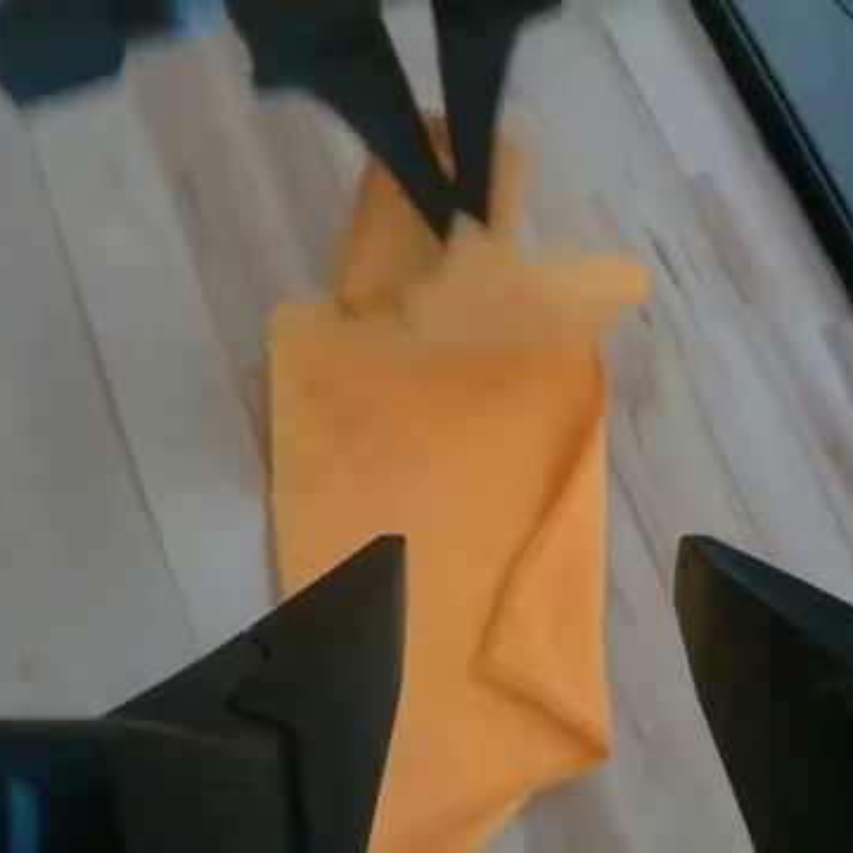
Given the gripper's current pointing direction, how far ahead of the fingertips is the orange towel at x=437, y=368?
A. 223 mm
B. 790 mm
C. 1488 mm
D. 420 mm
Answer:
A
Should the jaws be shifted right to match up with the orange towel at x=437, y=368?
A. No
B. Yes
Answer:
A
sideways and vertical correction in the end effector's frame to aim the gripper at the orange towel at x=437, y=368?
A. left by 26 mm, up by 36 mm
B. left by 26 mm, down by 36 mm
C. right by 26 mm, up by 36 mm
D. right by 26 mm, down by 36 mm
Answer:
B
